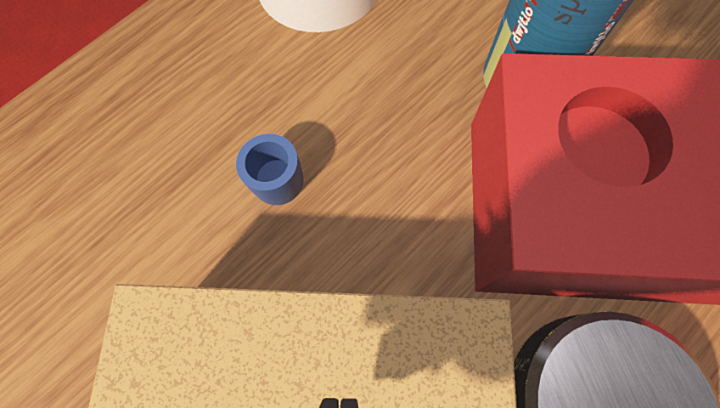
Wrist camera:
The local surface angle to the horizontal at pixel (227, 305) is 0 deg.
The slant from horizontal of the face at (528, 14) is 90 deg.
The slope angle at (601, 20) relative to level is 90 deg.
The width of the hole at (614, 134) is 0.049 metres.
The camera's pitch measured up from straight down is 18 deg.
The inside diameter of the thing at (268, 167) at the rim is 0.024 metres.
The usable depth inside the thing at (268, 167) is 0.023 metres.
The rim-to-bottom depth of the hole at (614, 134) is 0.017 metres.
